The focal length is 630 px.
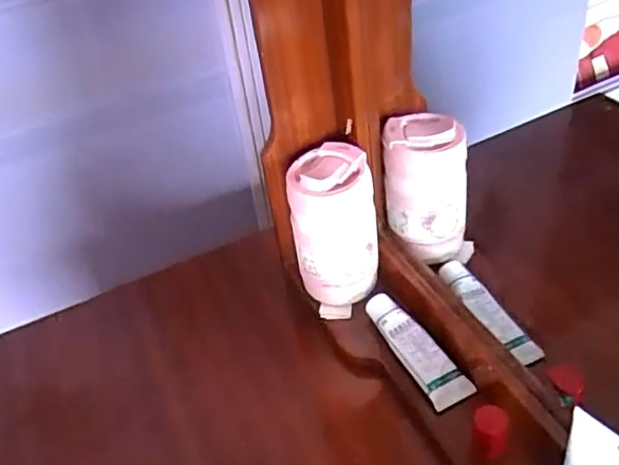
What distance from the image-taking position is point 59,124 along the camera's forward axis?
2.678ft

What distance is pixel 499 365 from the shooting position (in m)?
0.52

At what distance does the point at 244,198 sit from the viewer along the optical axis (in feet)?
3.13

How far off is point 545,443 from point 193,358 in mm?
332

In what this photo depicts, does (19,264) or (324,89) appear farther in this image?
(324,89)

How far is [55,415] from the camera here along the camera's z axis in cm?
61.1

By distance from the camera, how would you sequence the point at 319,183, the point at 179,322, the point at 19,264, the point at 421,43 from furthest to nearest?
the point at 421,43 → the point at 19,264 → the point at 179,322 → the point at 319,183

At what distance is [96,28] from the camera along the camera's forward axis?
0.74m

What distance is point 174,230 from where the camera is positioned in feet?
3.07

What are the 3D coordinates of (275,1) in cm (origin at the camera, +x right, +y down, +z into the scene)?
(-4.5, -29.9, 81.2)

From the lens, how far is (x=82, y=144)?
83.4 cm

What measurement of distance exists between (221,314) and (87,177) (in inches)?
13.46

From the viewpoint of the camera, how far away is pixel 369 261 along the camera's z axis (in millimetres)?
625

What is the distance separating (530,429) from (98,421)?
1.297 feet

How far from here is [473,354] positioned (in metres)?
0.57

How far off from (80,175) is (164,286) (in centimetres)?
26.9

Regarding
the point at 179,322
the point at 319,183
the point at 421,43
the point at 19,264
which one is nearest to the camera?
the point at 319,183

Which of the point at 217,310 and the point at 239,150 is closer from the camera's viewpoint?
the point at 217,310

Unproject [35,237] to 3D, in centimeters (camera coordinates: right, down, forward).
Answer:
(-39.6, 0.7, 90.5)

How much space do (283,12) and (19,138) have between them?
0.39 metres

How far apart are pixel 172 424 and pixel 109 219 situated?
0.41 m

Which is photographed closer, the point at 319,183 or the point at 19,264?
the point at 319,183

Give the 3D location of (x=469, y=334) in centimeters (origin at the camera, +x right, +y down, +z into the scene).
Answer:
(14.7, 9.3, 57.5)
